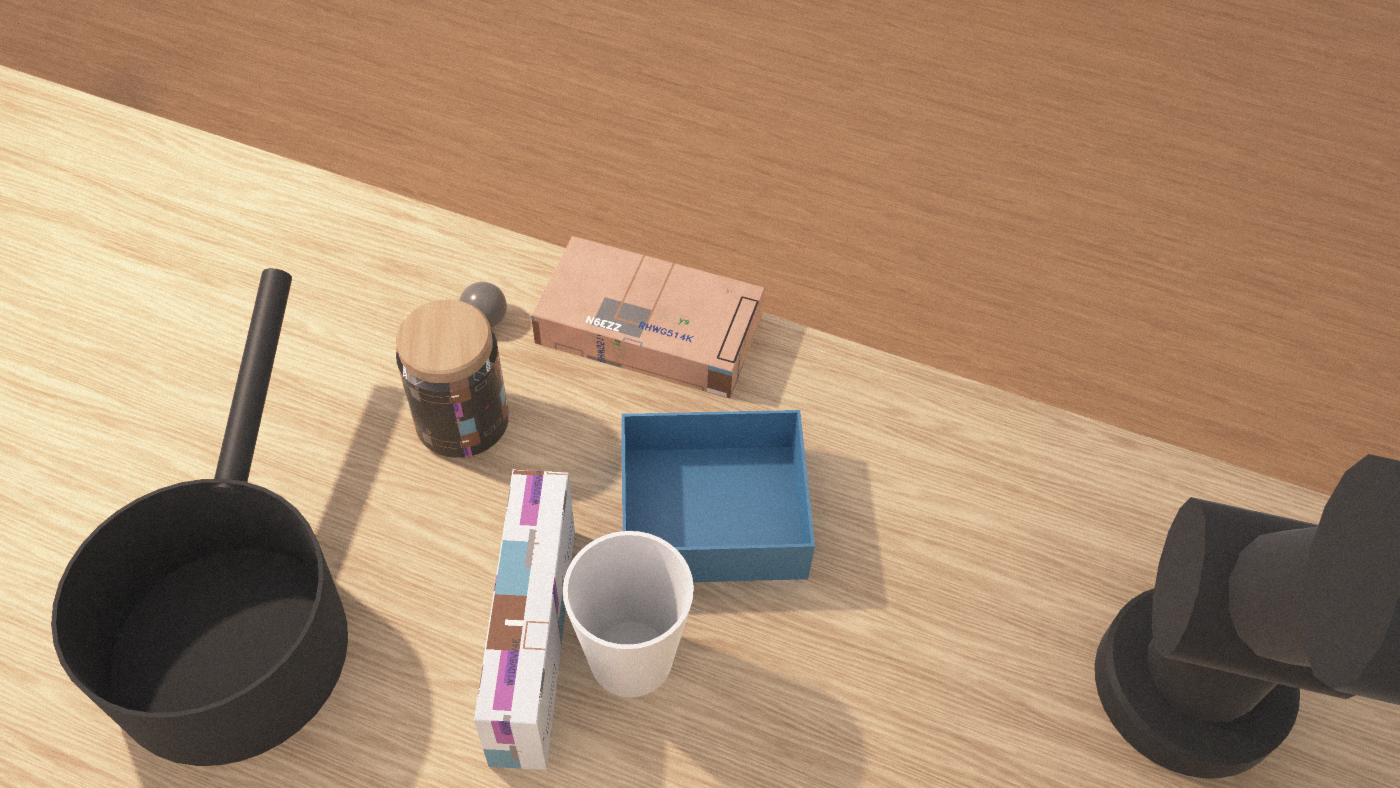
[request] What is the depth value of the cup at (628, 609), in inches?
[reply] About 35.9 inches.
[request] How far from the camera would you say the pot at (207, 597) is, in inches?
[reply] About 36.5 inches.
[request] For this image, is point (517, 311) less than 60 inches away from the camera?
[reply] Yes.
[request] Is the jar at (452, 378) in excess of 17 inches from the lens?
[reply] Yes.
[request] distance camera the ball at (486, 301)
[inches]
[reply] About 41.3 inches.
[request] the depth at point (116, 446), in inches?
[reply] About 39.4 inches.
